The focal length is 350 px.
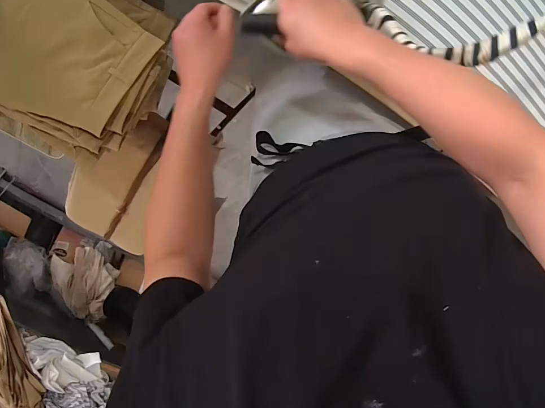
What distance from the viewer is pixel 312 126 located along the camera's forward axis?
49.8 centimetres

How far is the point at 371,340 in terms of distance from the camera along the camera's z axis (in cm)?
18.7

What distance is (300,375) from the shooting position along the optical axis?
181 millimetres

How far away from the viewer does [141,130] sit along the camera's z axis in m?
0.708

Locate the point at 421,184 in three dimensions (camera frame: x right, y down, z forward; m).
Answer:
(0.137, -0.019, 0.306)

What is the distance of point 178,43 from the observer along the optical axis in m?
0.423

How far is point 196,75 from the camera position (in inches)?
16.27

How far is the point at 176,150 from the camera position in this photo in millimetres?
424

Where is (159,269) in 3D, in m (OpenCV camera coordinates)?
(-0.139, 0.076, 0.408)

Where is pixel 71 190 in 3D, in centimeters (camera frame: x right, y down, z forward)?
(-53.5, -4.1, 81.6)

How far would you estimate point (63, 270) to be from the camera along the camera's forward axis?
1458 millimetres

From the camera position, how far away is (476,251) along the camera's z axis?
0.763 ft
